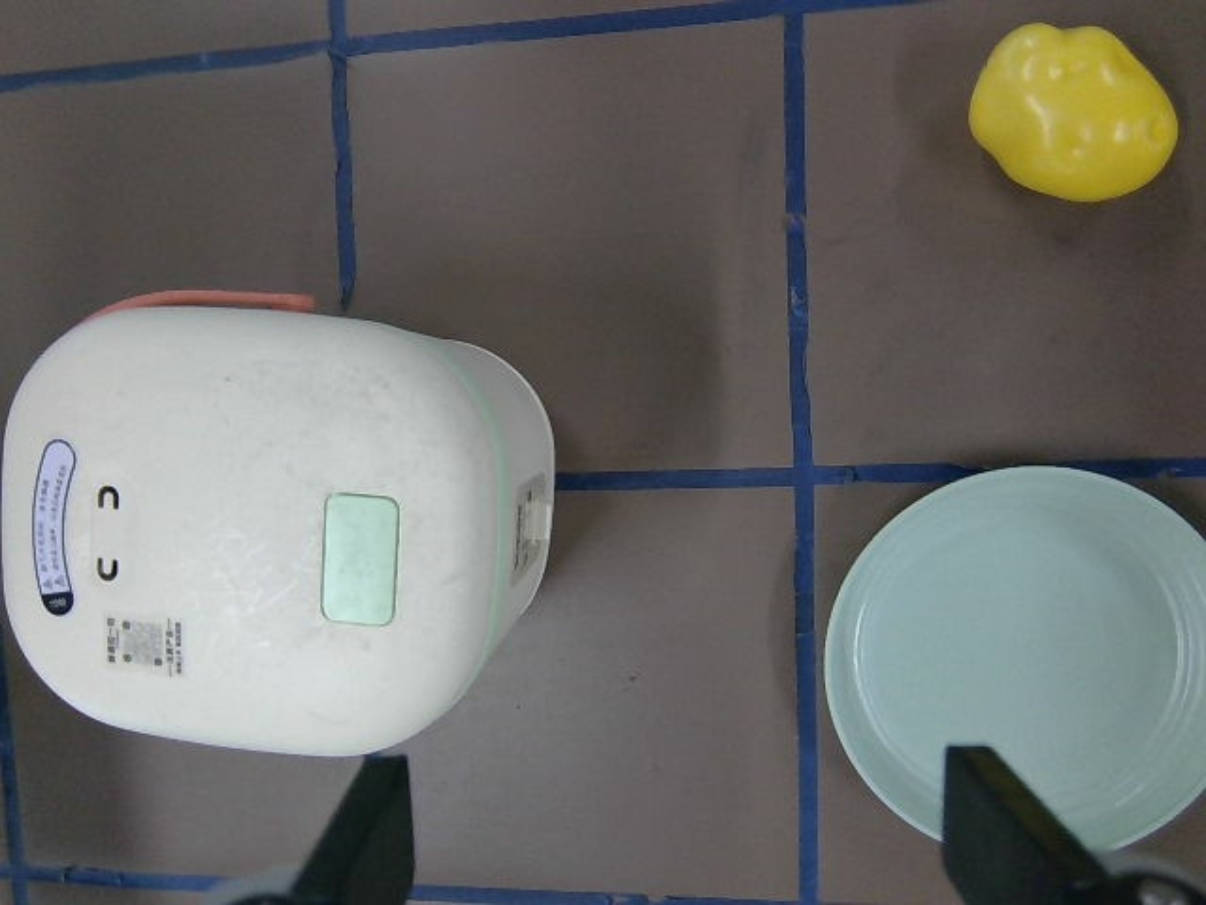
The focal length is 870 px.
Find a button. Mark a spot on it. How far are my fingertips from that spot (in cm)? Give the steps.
Where the fingertips would meet: at (673, 774), depth ≈ 16.0 cm
Button: at (362, 523), depth ≈ 29.9 cm
Forward = object depth - fingertip depth = 29.9 - 16.0 = 13.9 cm
Right of the fingertips ≈ -9.7 cm
Down from the fingertips ≈ -3.4 cm
Distance = √(forward² + right² + down²) = √(13.9² + (-9.7)² + (-3.4)²) = 17.3 cm
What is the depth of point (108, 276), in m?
0.503
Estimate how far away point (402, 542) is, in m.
0.300
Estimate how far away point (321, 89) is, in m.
0.479
